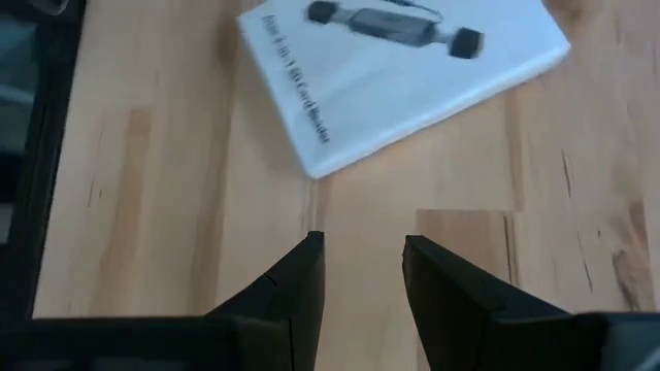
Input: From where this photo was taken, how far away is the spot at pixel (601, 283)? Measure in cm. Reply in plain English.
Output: In this image, the depth of the spot at pixel (601, 283) is roughly 12.9 centimeters.
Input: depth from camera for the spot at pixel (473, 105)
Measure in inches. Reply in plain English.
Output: In camera coordinates, the spot at pixel (473, 105) has a depth of 5.8 inches.
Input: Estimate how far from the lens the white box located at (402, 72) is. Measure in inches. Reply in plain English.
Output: The distance between the lens and the white box located at (402, 72) is 5.5 inches.
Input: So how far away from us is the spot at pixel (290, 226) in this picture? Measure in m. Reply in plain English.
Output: The camera sees the spot at pixel (290, 226) at a depth of 0.151 meters.
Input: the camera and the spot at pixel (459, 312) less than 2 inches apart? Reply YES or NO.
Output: NO
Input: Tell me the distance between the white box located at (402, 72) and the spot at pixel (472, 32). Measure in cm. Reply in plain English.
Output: In the real scene, the white box located at (402, 72) and the spot at pixel (472, 32) are separated by 3.3 centimeters, point to point.
